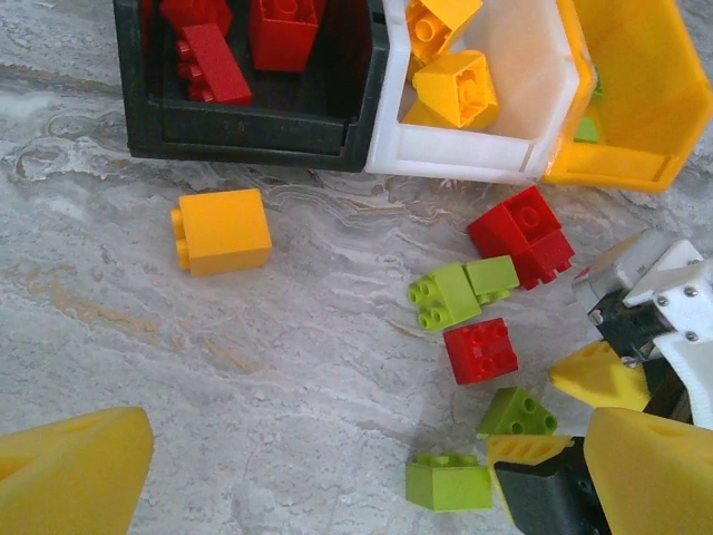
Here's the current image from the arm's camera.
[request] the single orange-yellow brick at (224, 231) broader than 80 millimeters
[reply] No
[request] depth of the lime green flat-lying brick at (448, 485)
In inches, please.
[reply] 8.1 inches
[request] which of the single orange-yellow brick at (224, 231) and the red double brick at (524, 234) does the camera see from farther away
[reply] The red double brick
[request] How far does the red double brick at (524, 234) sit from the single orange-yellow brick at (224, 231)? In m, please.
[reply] 0.174 meters
